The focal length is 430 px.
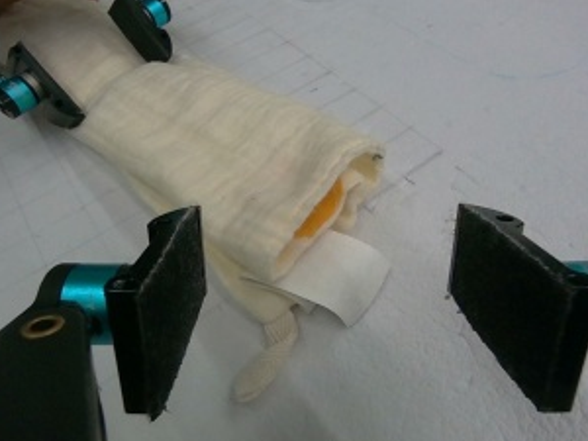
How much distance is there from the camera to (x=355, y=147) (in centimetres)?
15.5

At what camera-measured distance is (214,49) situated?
0.250 m

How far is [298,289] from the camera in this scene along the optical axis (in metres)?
0.151

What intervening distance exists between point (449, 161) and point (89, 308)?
0.160 metres

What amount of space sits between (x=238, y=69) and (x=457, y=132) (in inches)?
4.80

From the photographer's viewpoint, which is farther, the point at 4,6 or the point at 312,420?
the point at 4,6

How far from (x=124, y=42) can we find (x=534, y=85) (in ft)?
0.714

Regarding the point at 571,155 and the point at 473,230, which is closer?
the point at 473,230

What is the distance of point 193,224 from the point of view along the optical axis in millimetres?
99

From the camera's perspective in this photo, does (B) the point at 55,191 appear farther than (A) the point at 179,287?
Yes

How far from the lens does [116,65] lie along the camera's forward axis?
0.721ft

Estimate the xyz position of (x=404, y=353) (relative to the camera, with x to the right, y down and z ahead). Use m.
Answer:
(0.036, 0.044, 0.141)

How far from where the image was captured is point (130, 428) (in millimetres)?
132

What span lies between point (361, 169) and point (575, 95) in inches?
4.83

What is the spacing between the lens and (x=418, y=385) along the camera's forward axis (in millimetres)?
135

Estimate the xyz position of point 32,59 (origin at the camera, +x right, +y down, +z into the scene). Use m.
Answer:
(-0.121, -0.075, 0.192)

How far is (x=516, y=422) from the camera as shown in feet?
0.416

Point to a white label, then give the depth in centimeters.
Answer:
(340, 273), 15.8 centimeters
